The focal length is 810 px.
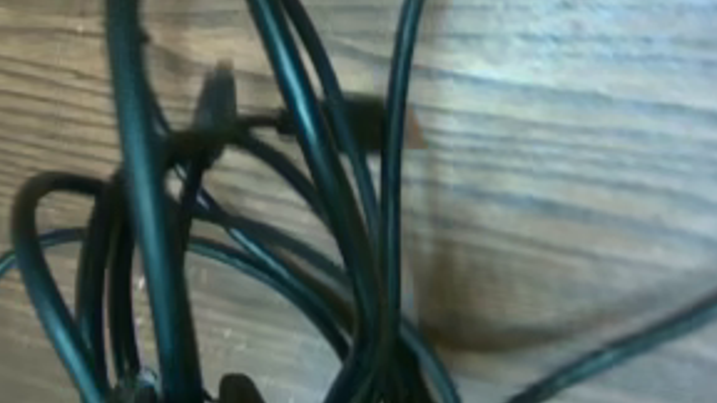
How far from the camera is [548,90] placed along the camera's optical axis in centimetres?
22.9

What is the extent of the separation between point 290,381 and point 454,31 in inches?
4.48

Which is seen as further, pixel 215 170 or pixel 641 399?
pixel 215 170

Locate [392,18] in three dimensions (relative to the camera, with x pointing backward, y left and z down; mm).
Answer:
(-237, -9, -53)

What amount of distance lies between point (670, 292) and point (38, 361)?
194 mm

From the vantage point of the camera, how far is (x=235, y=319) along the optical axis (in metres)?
0.252

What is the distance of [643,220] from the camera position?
0.226 m

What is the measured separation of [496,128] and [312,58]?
56 millimetres

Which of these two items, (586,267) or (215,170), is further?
(215,170)

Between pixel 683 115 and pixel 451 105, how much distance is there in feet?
0.188

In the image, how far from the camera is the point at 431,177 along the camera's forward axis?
23.7 cm

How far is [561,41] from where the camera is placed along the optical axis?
0.228m

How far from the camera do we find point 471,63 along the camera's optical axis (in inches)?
9.17

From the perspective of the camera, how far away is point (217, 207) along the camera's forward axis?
251mm

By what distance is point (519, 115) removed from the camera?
0.231 m

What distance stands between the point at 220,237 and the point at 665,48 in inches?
5.29

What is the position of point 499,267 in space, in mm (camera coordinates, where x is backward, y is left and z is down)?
(-234, -37, 17)

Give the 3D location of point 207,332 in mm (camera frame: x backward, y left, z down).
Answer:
(-254, 48, 41)

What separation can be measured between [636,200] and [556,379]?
0.170 ft

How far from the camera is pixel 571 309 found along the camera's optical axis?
0.231 meters
